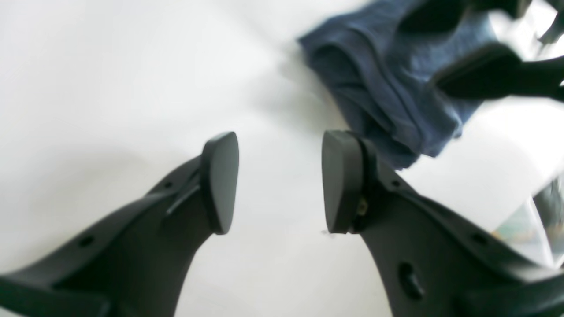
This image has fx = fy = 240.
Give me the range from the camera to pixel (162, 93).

8 inches

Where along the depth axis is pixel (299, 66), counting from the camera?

9 inches

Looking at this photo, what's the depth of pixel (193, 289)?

7 inches

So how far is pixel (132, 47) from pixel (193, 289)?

8 inches

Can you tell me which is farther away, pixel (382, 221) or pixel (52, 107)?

Pixel (52, 107)

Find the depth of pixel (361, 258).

9 inches

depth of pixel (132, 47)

8 inches

